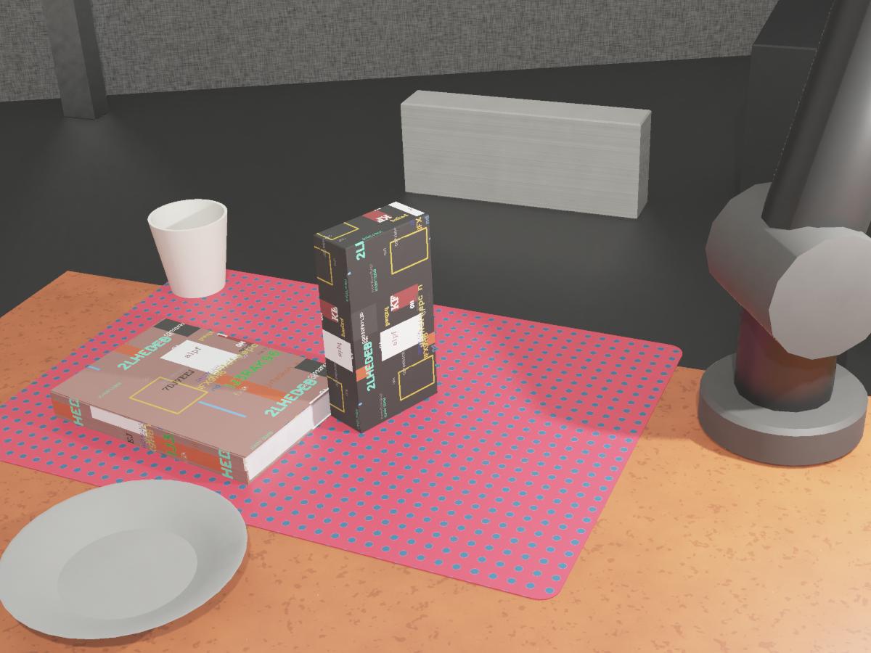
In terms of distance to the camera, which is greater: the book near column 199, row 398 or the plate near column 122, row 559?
the book
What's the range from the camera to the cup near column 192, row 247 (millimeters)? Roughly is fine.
1212 mm
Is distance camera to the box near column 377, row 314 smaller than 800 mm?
no
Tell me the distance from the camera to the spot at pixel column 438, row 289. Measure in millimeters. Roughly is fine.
2971 mm
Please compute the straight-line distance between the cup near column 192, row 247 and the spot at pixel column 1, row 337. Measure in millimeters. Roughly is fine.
203 mm
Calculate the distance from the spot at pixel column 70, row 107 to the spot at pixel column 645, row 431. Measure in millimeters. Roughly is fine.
3581 mm
